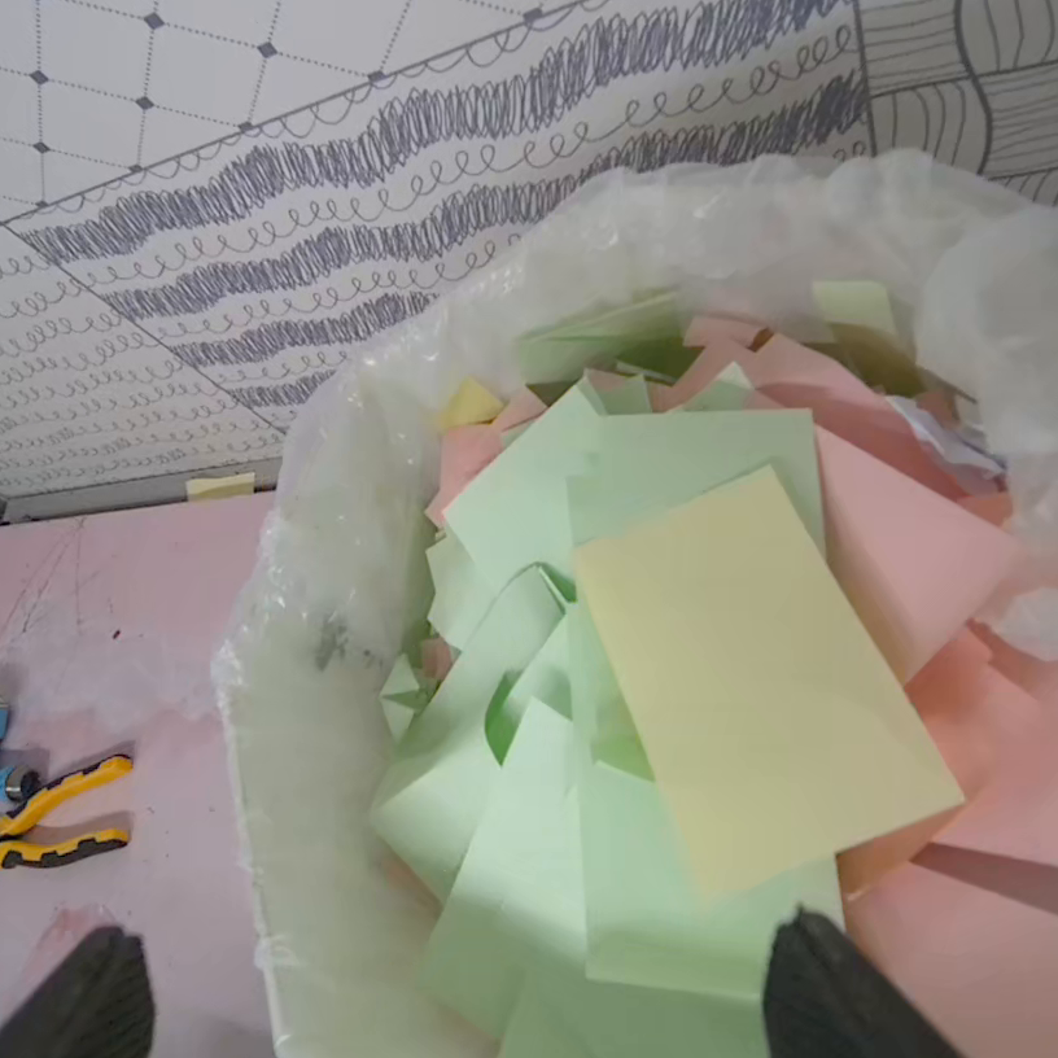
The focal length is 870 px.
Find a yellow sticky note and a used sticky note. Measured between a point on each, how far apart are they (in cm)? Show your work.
Yellow sticky note: pixel (783, 735), depth: about 17.5 cm
Used sticky note: pixel (506, 925), depth: about 20.5 cm
Gap in the image plane: about 7.4 cm
Depth gap = 20.5 - 17.5 = 3.0 cm
Distance = sqrt(gap in the image plane^2 + depth gap^2) = sqrt(7.4^2 + 3.0^2) = 8.0 cm
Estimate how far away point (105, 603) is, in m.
0.705
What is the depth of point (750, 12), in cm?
30.5
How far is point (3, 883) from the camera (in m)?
0.640
